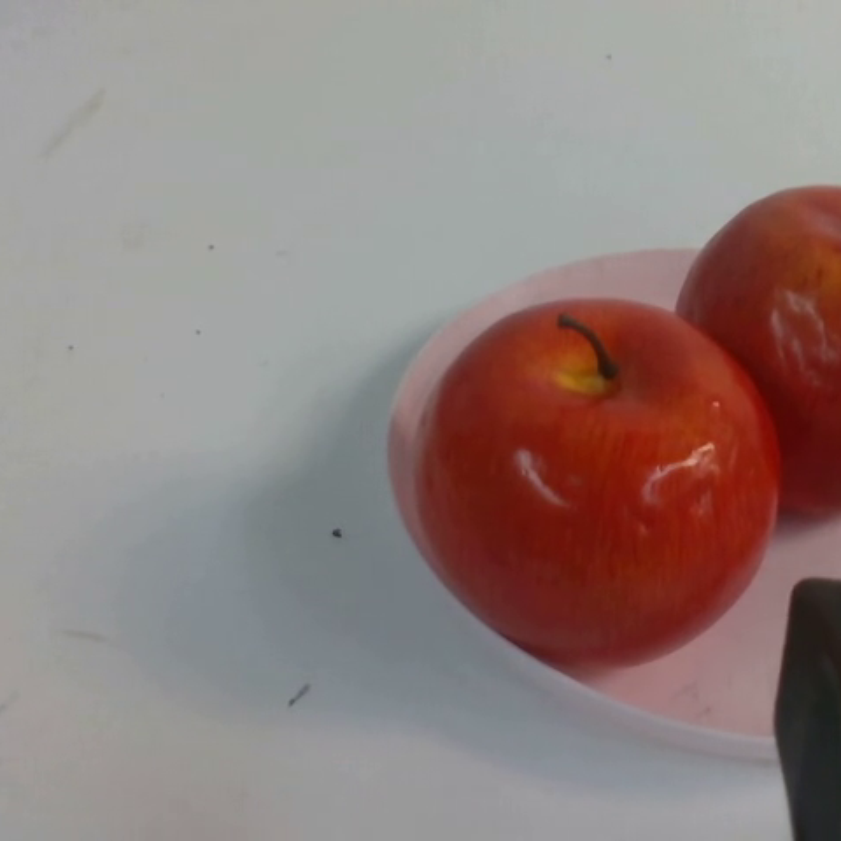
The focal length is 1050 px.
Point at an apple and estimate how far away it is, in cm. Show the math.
Pixel: (598, 451)
Edge pixels: (452, 365), (738, 594)
Span in the image = sqrt((738 - 452)^2 + (594 - 365)^2) = 366 px
Actual span: about 7.6 cm
Depth = focal length * actual span / span in the image = 1050 * 7.6 / 366 = 21.8 cm
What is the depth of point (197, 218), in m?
0.407
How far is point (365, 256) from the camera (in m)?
0.386
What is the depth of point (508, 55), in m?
0.514
